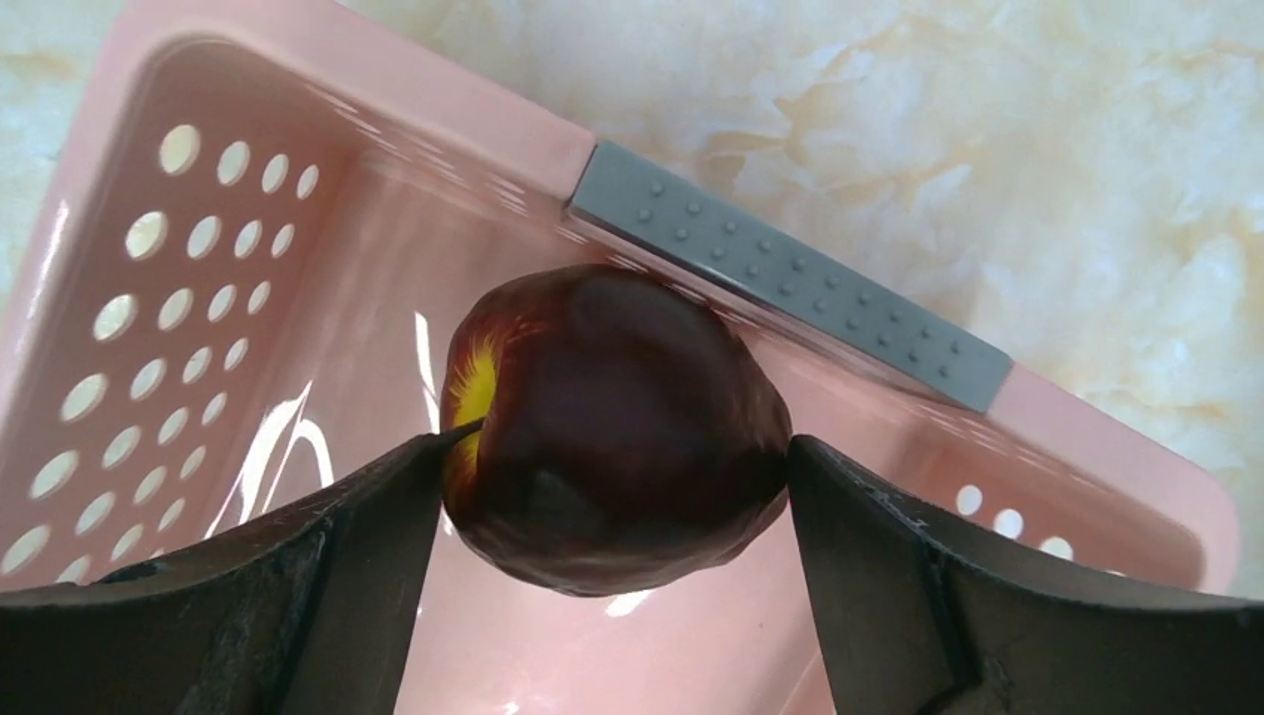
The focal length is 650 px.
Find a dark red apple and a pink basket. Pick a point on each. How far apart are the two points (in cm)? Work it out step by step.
Dark red apple: pixel (611, 432), depth ~ 11.6 cm
Pink basket: pixel (225, 298), depth ~ 13.5 cm
Offset across the image ~ 8.6 cm
Depth offset = 13.5 - 11.6 = 1.9 cm
Distance = sqrt(offset across the image**2 + depth offset**2) = sqrt(8.6**2 + 1.9**2) = 8.8 cm
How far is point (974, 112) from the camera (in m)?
0.186
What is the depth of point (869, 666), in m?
0.101
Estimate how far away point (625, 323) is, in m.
0.124
